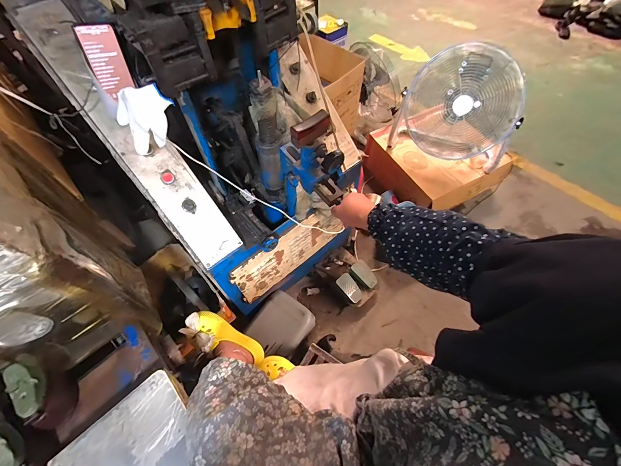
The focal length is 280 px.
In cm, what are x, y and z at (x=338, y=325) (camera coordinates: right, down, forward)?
(13.6, 44.5, 136.4)

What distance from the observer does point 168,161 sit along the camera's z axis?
77.3 centimetres

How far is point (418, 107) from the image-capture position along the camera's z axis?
154.1 centimetres

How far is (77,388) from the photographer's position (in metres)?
0.615

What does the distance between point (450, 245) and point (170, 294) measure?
1.075 meters

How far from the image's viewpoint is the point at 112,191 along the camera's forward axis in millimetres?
1594

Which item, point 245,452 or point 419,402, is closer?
point 419,402

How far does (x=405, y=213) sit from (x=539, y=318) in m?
0.292

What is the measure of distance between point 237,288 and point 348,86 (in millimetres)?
944

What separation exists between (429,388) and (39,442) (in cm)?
72.1

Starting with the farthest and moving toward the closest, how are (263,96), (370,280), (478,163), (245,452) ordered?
(478,163) > (370,280) > (263,96) > (245,452)

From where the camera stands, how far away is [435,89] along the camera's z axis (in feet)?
4.440

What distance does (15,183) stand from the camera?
472 mm

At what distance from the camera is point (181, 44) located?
55.2 cm

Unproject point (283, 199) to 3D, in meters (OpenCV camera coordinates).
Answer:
(-0.089, -0.110, 0.948)

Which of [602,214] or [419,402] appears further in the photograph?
[602,214]

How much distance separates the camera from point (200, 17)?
54.6cm

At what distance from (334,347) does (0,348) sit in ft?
3.696

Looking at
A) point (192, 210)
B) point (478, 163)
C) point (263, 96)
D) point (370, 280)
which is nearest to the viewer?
point (263, 96)

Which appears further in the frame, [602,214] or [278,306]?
[602,214]

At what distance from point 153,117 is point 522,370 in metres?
0.714

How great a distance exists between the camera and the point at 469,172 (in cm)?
159.7

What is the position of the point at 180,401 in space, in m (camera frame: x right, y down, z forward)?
(-0.245, 0.317, 0.533)
